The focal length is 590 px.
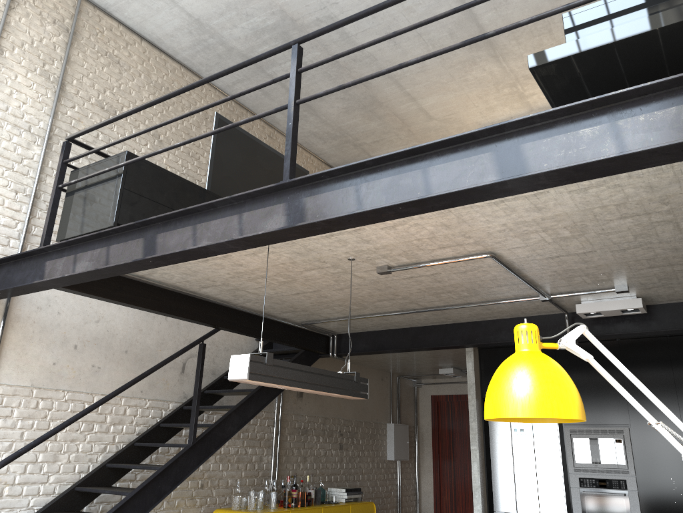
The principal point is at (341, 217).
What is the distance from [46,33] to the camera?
524 cm

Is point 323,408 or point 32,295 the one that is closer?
point 32,295

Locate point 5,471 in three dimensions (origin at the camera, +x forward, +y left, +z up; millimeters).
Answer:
(4298, 2451, -1846)

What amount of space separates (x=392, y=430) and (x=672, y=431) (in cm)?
807

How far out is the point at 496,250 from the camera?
140 inches

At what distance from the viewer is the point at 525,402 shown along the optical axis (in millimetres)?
1145

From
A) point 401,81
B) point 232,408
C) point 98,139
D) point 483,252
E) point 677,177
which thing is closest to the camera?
point 677,177

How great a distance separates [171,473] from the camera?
4.42 m

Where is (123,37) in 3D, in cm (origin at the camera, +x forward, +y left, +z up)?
(597, 221, 183)

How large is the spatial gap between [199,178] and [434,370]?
462 centimetres

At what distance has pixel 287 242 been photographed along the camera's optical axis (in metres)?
3.52

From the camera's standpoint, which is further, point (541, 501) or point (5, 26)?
point (541, 501)

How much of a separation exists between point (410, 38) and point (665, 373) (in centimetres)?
407

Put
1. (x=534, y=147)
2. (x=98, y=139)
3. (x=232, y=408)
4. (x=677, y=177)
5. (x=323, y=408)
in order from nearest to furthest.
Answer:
(x=534, y=147)
(x=677, y=177)
(x=232, y=408)
(x=98, y=139)
(x=323, y=408)

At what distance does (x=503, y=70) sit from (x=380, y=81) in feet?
4.52

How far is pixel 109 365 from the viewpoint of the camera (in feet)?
17.0

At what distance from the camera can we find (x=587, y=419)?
573cm

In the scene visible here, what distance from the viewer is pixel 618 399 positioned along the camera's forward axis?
5639mm

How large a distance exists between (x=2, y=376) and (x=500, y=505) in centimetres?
470

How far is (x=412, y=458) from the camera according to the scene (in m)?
9.37

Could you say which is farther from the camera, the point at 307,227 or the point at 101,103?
the point at 101,103

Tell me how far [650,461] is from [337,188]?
4.53 metres

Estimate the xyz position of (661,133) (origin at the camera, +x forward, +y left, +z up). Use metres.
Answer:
(1.94, -1.05, 0.28)
